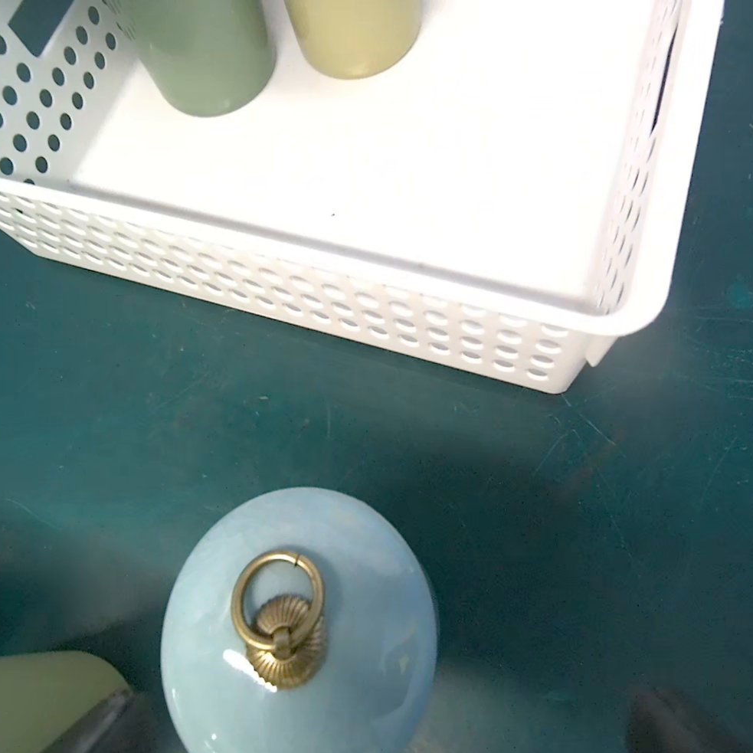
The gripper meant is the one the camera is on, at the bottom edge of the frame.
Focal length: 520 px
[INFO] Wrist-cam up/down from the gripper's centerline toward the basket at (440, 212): Up
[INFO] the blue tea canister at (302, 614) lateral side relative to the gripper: Left
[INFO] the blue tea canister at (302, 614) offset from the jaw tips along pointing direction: 4.3 cm
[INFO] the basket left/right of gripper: Right
